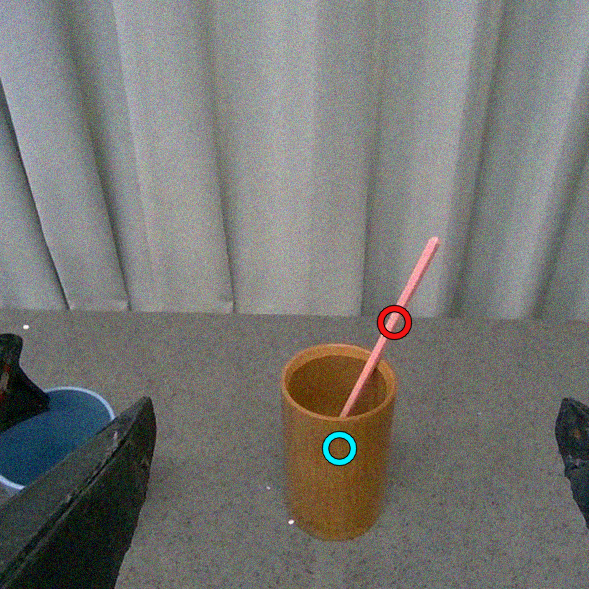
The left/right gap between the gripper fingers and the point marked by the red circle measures 5.4 cm to the right.
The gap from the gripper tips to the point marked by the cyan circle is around 23.2 cm.
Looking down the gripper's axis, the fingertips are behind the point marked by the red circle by 21.8 cm.
